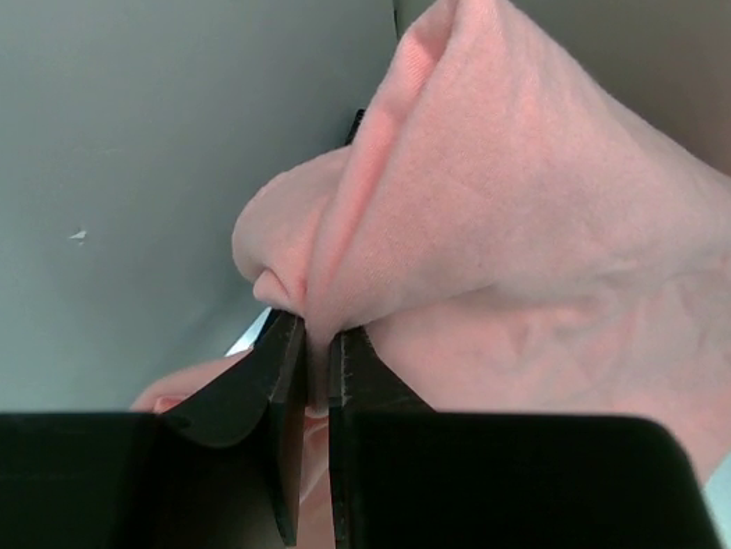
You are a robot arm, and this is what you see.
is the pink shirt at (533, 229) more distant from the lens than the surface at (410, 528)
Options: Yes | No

Yes

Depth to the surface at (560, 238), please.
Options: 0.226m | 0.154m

0.154m

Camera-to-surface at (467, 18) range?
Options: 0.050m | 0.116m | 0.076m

0.116m

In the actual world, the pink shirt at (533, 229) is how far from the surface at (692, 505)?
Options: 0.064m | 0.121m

0.121m

